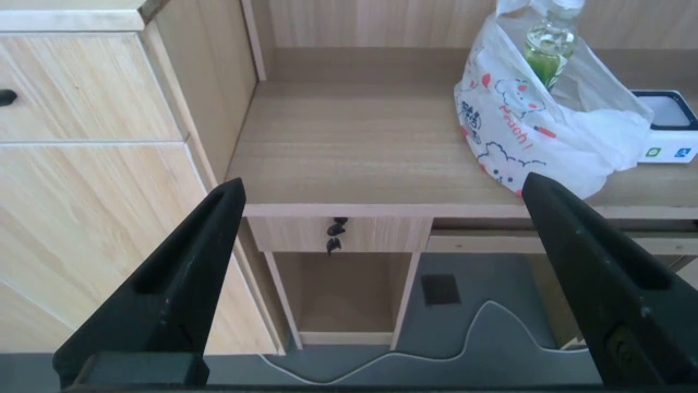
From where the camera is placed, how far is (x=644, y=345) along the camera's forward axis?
0.240ft

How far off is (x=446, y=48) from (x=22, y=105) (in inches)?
26.21

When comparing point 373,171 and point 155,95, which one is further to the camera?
point 373,171

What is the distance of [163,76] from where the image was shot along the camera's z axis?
1.160ft

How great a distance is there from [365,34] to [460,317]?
772 millimetres

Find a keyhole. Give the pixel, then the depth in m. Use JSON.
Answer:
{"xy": [335, 231], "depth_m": 0.512}

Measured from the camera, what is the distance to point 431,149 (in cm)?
54.0

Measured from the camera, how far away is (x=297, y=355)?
3.164 feet

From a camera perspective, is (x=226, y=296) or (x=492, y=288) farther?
(x=492, y=288)

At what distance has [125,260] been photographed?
1.927ft

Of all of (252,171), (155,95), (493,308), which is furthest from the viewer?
(493,308)

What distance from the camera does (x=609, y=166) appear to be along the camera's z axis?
0.42 metres

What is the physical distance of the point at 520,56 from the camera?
45.4cm

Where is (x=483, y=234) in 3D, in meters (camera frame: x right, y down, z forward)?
(0.203, 0.035, 0.541)

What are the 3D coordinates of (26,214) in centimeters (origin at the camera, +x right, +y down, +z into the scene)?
(-45.8, 0.3, 50.2)

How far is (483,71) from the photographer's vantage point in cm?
49.8

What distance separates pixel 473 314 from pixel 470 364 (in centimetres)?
13.2

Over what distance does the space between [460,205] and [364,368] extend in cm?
63.7
